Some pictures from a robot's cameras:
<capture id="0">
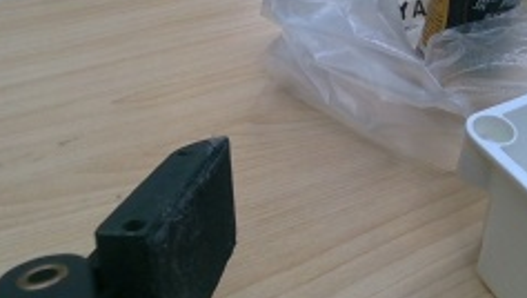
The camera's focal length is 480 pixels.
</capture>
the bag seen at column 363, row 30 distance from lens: 0.219 meters
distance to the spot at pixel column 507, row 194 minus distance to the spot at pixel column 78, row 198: -0.105 meters
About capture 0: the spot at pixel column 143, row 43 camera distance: 0.372 meters
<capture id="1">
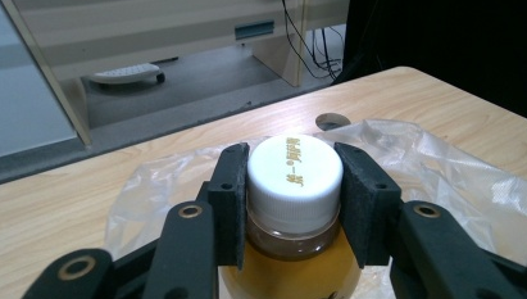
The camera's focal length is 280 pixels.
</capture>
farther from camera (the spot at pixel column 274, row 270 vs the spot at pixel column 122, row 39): the spot at pixel column 122, row 39
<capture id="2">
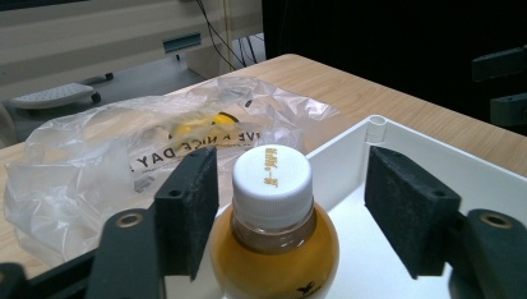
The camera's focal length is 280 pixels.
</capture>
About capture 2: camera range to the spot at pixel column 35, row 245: 0.183 meters
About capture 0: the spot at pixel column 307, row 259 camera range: 0.227 meters
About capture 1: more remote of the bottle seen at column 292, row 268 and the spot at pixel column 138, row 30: the spot at pixel column 138, row 30
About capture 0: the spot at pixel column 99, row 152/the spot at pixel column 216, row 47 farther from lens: the spot at pixel column 216, row 47
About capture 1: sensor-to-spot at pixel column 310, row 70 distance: 1.689 meters
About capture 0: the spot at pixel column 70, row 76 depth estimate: 0.347 meters
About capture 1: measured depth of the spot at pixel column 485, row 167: 0.218 meters
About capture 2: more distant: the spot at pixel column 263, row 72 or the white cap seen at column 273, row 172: the spot at pixel column 263, row 72
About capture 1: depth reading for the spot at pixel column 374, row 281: 0.219 meters
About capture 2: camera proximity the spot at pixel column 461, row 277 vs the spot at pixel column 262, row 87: the spot at pixel column 461, row 277
